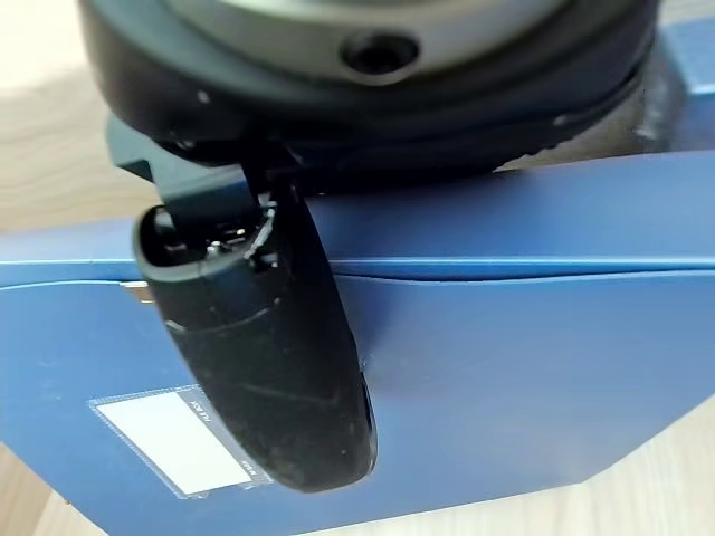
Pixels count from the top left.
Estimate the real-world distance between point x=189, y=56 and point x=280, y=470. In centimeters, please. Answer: Around 8.4 centimeters, point to point.
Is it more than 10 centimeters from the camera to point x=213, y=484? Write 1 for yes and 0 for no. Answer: 1
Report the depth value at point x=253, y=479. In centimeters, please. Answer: Approximately 15.0 centimeters.
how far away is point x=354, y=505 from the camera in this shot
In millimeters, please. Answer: It's roughly 179 millimeters from the lens.
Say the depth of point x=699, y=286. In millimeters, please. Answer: Estimated at 72 millimeters.
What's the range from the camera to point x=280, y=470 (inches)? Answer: Maybe 3.2 inches.
